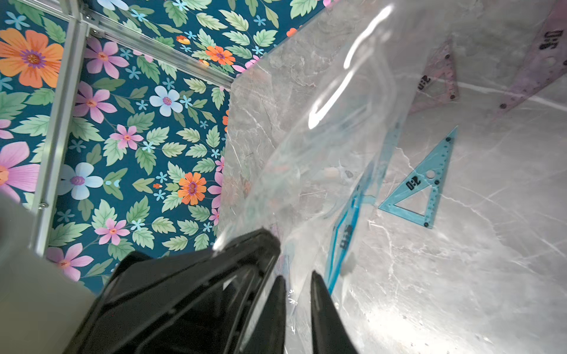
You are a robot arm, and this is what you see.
How far away from the viewer does the blue set square located at (424, 190) sit, in cm?

24.6

Can you see whether pixel (322, 26) or pixel (166, 177) is farther from the camera?

pixel (166, 177)

What is the depth value of pixel (182, 150), in cm?

67.5

How far apart are the blue set square located at (424, 190) and pixel (504, 165) in real space, point to point, in cm?

7.4

